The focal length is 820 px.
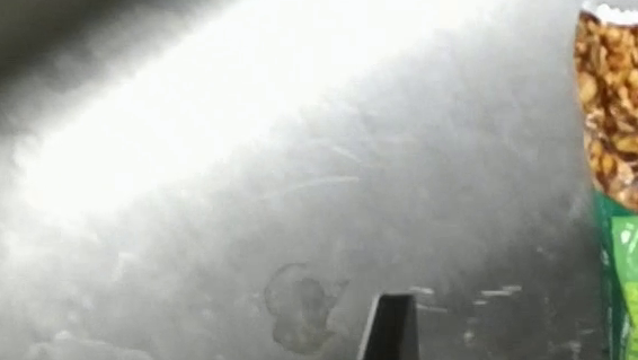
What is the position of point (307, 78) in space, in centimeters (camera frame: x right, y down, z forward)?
(-0.2, -2.5, 21.0)

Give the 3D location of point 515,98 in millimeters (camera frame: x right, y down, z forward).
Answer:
(47, -20, 192)

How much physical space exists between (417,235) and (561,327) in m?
0.043

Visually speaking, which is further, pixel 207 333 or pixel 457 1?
pixel 207 333

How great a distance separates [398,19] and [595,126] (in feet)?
0.185

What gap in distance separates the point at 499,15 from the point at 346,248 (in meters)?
0.070

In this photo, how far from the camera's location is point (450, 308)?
20.6 centimetres

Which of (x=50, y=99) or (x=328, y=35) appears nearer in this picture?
(x=328, y=35)

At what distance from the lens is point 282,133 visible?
0.215 meters

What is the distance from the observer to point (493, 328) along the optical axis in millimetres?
203

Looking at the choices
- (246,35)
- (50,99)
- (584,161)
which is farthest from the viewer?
(50,99)

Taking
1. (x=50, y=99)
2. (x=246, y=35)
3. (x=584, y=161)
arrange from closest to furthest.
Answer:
(x=584, y=161)
(x=246, y=35)
(x=50, y=99)

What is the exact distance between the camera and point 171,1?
0.716ft

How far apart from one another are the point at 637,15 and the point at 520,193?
0.050 meters

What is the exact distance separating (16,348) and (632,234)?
0.575 feet

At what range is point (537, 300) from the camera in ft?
0.648

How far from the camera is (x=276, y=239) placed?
0.721 ft

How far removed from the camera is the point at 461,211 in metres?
0.201

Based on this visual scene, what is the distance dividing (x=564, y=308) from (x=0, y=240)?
0.508 feet

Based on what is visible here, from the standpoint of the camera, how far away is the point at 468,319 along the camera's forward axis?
20.4 cm

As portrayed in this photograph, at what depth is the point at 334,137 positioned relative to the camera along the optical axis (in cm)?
21.0

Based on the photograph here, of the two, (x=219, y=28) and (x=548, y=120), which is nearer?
(x=548, y=120)

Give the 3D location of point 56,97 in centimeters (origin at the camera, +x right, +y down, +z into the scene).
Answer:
(-6.6, -2.1, 23.4)
